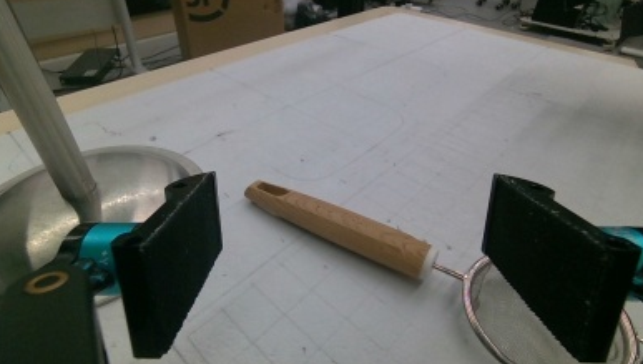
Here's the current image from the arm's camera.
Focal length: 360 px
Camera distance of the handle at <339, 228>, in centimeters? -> ~20.1 centimeters.
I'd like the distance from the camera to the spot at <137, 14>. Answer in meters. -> ~2.152 meters.
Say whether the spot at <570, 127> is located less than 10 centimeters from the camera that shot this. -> No.
